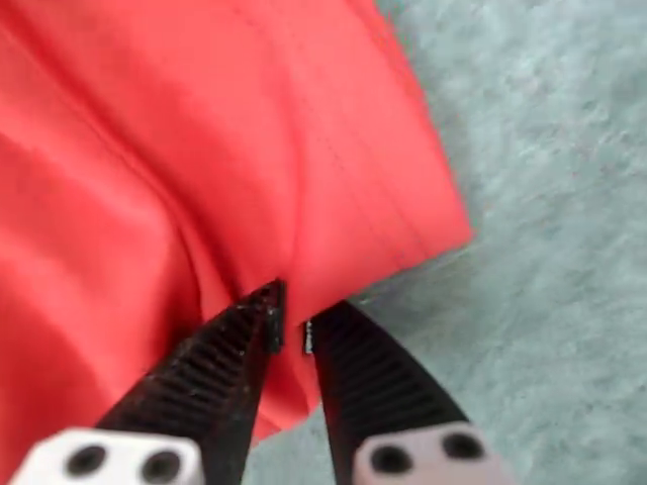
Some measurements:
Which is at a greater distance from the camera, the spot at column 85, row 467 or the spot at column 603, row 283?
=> spot at column 603, row 283
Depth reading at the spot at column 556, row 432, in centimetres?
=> 13.5
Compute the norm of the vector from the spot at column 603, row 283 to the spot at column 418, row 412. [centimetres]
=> 6.0
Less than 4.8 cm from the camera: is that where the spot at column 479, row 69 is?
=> no
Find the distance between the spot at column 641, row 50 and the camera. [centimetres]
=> 8.6
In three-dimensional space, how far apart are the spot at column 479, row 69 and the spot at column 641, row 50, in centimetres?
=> 2.9
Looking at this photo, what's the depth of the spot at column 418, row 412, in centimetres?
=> 8.5
